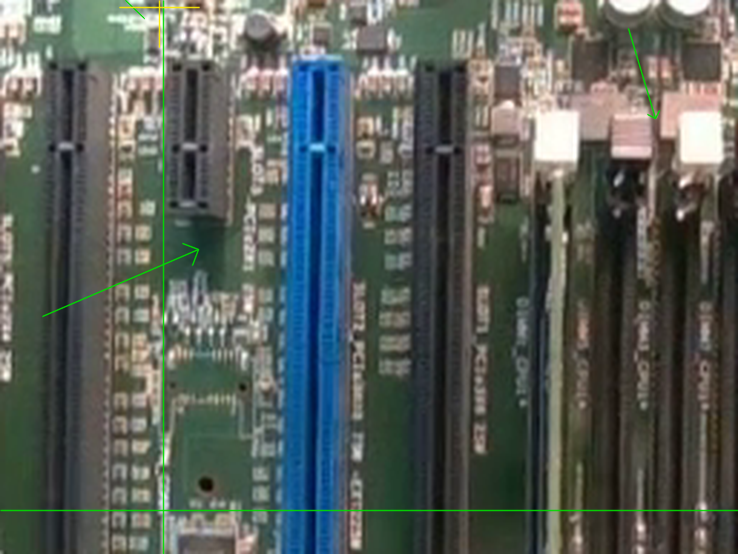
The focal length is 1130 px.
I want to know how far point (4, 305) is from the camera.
It's about 7.9 inches away.
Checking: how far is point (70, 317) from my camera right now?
About 7.5 inches.
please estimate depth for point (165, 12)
Close to 7.9 inches.
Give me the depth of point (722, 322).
7.1 inches, roughly.
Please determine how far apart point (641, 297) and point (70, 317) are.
Around 3.7 inches.
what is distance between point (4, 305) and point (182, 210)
It's about 1.5 inches.
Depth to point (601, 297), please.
7.3 inches, roughly.
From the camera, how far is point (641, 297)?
The depth is 7.3 inches.
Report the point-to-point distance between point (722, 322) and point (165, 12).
It's about 4.2 inches.
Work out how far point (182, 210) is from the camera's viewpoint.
Roughly 7.4 inches.
